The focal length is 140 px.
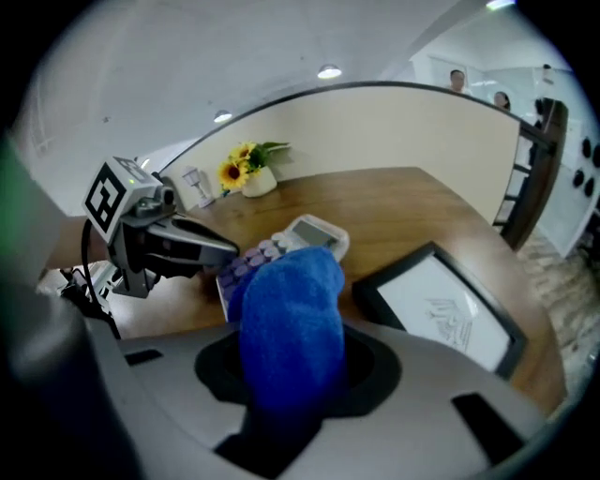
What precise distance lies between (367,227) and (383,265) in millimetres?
74

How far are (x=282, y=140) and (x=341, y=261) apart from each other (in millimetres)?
445

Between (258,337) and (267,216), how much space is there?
273 millimetres

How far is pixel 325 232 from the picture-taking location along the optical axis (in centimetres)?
16.4

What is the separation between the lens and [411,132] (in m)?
0.301

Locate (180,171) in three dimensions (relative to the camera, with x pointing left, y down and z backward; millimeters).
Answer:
(612, -355, -540)

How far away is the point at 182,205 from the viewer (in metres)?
0.686

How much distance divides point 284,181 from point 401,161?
0.408 m

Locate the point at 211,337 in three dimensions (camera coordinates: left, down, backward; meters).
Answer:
(0.048, 0.051, -0.059)

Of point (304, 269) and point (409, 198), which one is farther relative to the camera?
point (409, 198)

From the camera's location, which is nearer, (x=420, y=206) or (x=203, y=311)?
(x=203, y=311)

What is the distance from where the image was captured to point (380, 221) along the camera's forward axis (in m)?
0.203

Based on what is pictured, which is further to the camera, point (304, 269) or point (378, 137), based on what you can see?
point (378, 137)

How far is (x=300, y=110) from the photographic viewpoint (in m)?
0.337

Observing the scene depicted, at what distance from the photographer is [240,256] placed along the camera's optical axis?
224mm

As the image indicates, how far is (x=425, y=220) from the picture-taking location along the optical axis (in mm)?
178

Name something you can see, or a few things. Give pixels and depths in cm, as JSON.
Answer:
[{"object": "cloth", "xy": [287, 319], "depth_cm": 6.5}]

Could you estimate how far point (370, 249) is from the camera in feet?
0.548
